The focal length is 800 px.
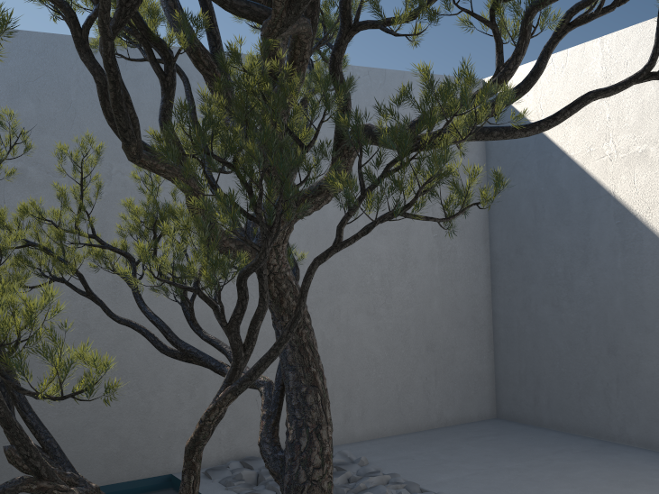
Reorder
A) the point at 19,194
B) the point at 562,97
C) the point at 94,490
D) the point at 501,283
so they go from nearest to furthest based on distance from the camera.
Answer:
the point at 94,490 < the point at 19,194 < the point at 562,97 < the point at 501,283

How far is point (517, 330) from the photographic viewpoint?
6.15m

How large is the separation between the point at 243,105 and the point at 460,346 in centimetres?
474

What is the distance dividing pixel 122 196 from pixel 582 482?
10.7ft

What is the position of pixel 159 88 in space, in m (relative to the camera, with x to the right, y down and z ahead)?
(-1.09, -1.01, 5.22)

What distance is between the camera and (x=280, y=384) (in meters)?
2.46

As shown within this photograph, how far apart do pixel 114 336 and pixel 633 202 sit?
343 cm

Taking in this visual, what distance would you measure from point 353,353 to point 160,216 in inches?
124

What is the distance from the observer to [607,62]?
5.33 metres

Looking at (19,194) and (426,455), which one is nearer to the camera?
(19,194)

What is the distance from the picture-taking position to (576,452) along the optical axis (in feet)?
16.6

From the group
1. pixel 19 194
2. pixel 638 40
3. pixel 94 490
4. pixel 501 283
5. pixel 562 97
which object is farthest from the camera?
pixel 501 283

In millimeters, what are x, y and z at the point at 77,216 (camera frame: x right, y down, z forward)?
(-812, -96, 2630)

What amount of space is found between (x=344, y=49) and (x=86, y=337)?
11.4 ft

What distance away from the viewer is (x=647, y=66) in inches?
73.0

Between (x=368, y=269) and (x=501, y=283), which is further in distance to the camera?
(x=501, y=283)

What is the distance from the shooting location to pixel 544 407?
19.4 ft

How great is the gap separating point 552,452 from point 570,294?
1167 millimetres

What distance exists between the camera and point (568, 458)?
494 cm

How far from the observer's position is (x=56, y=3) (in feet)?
6.23

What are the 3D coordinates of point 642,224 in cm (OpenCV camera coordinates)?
(203, -14, 509)

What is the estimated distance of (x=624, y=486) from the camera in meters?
4.26
